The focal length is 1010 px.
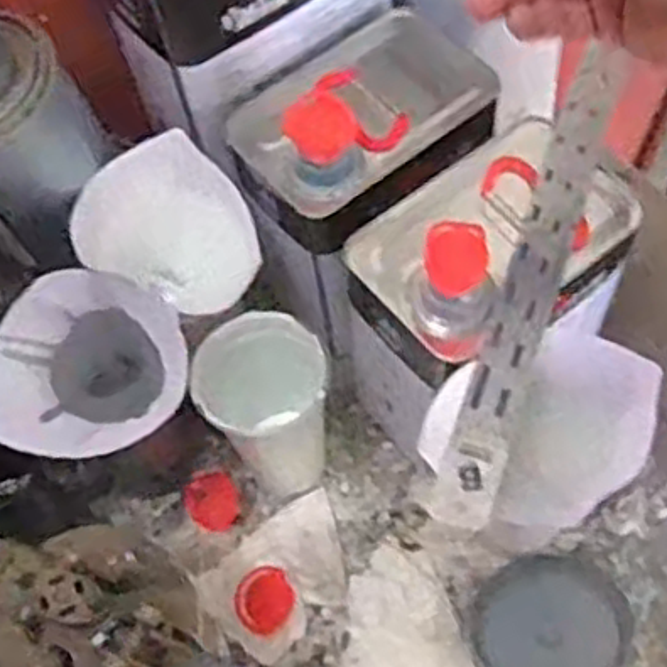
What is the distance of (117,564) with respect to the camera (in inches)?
21.92

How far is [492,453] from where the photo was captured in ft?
1.760

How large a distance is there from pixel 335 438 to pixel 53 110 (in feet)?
0.991

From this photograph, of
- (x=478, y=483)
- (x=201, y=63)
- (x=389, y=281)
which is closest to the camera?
(x=478, y=483)

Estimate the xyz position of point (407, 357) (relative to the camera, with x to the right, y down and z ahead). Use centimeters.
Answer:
(4.6, 1.5, 62.0)

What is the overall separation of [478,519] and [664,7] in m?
0.256

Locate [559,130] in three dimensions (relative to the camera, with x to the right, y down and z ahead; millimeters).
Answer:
(143, -128, 639)

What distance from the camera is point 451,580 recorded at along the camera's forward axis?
687 millimetres

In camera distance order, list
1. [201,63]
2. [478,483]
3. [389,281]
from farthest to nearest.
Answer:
[201,63], [389,281], [478,483]

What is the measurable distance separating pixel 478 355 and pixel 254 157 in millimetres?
205

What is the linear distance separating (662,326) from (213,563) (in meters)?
0.384

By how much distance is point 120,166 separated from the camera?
680 mm

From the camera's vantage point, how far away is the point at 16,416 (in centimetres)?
61.9

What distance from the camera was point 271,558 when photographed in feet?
2.324

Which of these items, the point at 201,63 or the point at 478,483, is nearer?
the point at 478,483

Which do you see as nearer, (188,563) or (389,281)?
(389,281)

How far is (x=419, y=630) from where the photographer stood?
0.656 m

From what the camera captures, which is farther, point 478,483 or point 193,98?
point 193,98

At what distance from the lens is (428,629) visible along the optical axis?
2.156ft

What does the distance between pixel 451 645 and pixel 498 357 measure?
21.0cm

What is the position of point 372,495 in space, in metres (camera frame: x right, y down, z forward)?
(0.028, 0.118, 0.732)

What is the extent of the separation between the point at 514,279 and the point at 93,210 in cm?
28.4

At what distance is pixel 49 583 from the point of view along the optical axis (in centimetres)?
52.4
